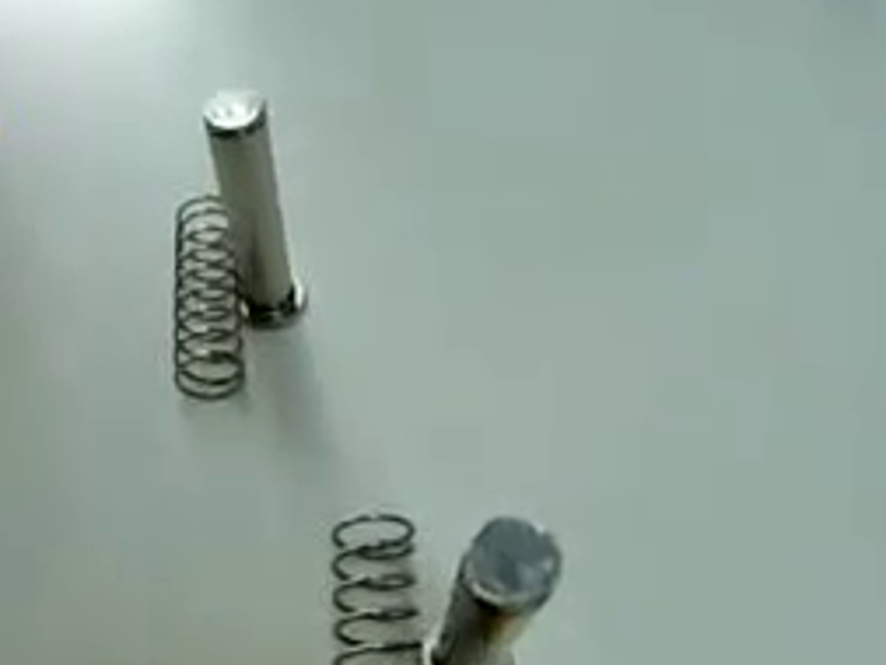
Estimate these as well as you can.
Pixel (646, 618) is 0.0 cm above the table.
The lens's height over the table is 13.7 cm.
